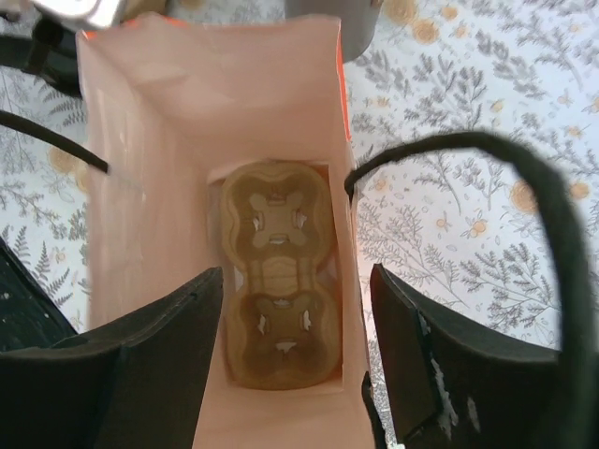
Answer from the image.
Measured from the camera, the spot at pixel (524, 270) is 393 mm away.
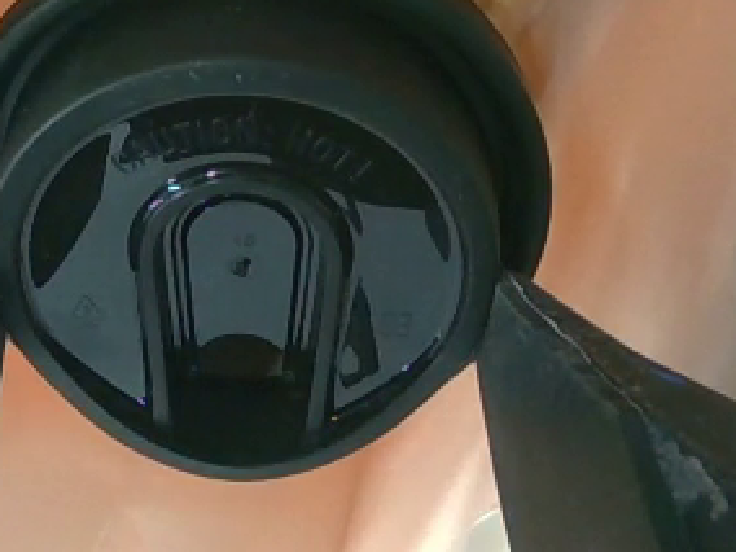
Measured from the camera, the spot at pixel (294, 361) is 150 mm away.
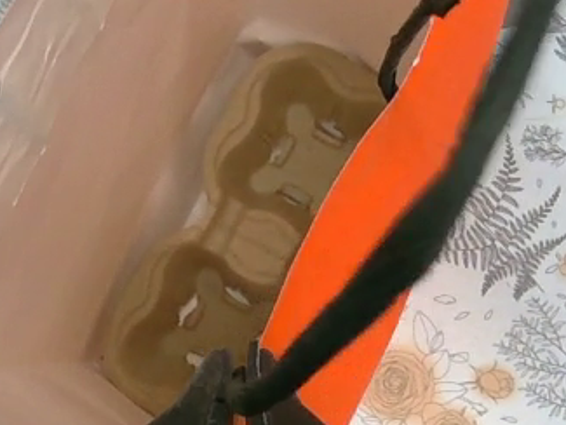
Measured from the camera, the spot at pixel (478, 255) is 408 mm away.
